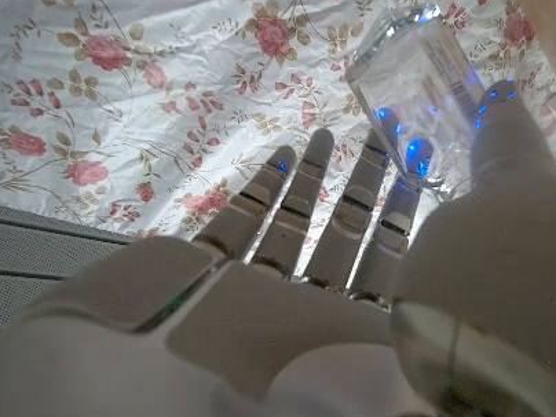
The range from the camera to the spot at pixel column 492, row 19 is 0.488 meters.
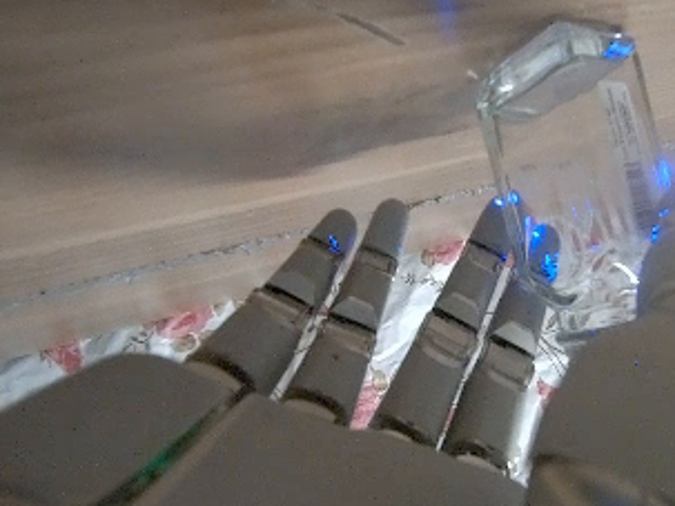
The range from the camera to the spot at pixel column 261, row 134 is 0.160 meters.
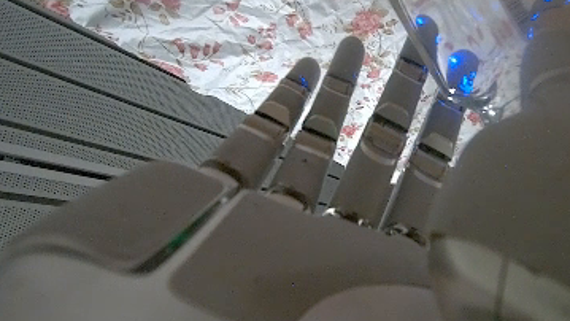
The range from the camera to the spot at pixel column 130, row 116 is 1.531 meters.
